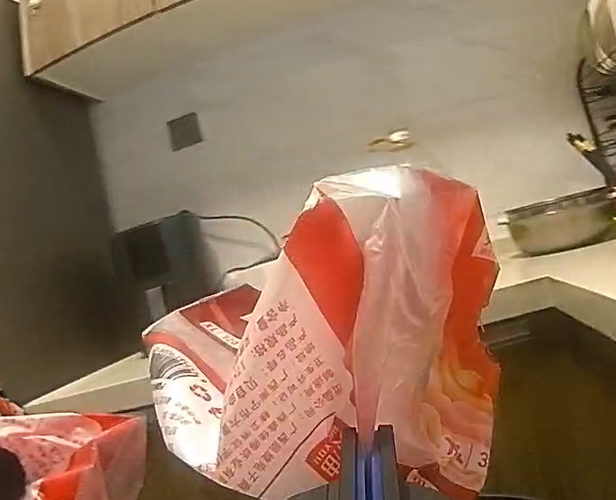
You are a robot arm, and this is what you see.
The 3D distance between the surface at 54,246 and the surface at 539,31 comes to 1.32m.
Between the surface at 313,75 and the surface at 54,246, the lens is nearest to the surface at 54,246.
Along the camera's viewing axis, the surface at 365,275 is 0.12m out.
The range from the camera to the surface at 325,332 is 0.12m.
